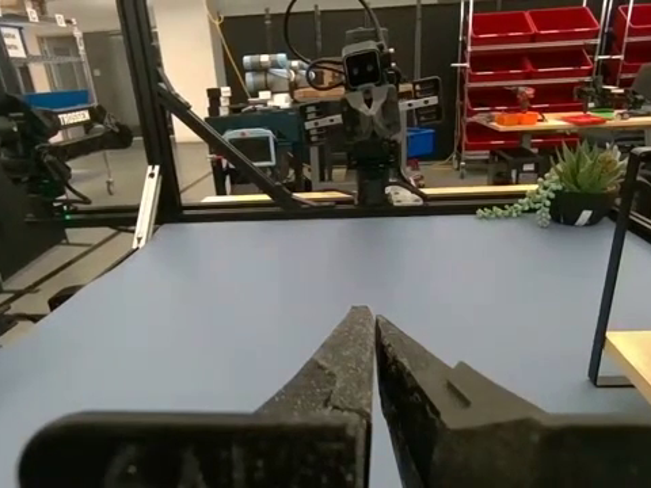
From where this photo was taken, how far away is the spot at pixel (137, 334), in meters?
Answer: About 0.434 meters.
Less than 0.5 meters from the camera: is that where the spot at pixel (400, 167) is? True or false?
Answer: false
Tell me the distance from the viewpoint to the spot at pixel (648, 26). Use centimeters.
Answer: Estimated at 370.1 centimeters.
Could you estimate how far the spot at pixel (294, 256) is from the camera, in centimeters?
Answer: 59.8 centimeters or so.
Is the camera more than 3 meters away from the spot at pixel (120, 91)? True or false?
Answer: true
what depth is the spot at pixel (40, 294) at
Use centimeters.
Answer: Maybe 241.2 centimeters.
